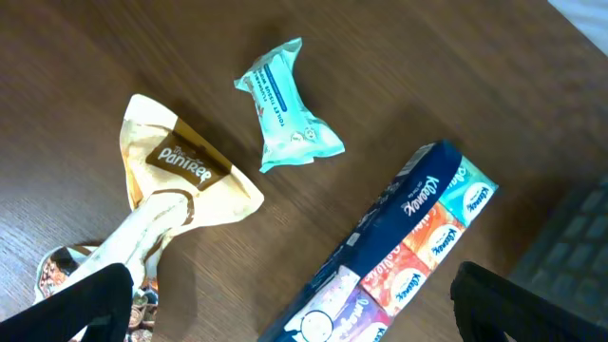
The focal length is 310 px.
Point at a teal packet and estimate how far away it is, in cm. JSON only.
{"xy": [300, 139], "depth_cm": 28.5}
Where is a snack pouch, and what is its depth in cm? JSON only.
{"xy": [191, 191], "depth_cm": 27.1}
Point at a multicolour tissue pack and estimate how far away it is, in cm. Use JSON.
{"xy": [368, 280], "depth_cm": 26.8}
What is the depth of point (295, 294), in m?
0.32
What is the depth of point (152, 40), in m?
0.32
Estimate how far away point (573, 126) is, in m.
0.39
